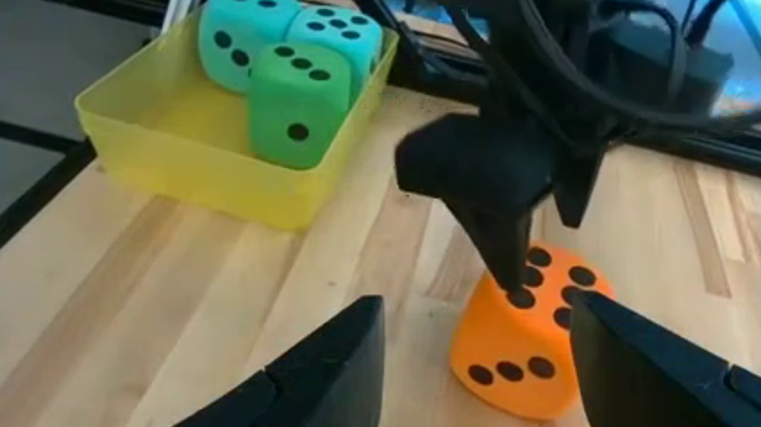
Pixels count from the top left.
Between the yellow bin seen at (145,150) and the orange die seen at (511,354), which object is the farther one from the gripper's fingertips?
(A) the orange die (B) the yellow bin
B

On the image's horizontal axis, does the orange die seen at (511,354) fall left or right of the green die seen at (301,72)?
(A) right (B) left
A

Is the orange die seen at (511,354) down or up from the green die seen at (301,72) as it appears in the image?
(A) down (B) up
A

